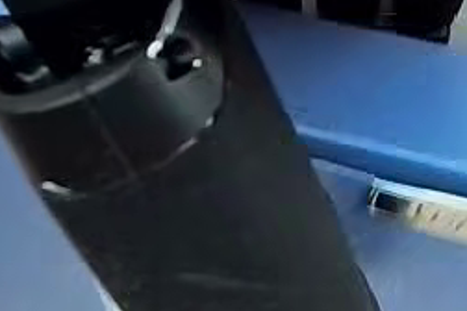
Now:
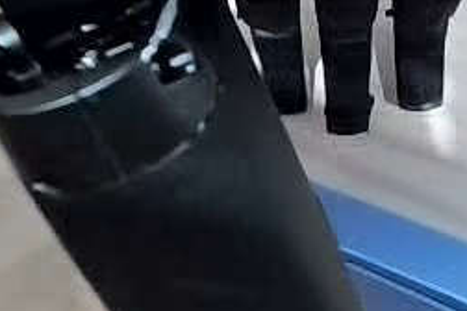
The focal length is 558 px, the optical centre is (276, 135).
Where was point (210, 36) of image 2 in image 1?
on the gripper
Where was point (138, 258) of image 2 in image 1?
on the gripper
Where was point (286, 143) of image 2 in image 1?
on the gripper
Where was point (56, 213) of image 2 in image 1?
on the gripper
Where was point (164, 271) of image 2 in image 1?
on the gripper
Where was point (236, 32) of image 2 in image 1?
on the gripper
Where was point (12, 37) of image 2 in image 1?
on the gripper
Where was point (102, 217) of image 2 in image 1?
on the gripper
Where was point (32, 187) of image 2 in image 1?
on the gripper
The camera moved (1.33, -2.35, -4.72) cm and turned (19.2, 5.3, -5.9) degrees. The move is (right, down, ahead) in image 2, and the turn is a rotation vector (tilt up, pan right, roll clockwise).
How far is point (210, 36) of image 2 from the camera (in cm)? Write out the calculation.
Same point in image 1: it moves with the camera, so can't triangulate
Depth by eye ≈ 6.1 cm
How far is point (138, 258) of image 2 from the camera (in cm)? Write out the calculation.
Same point in image 1: it moves with the camera, so can't triangulate
Depth by eye ≈ 6.3 cm
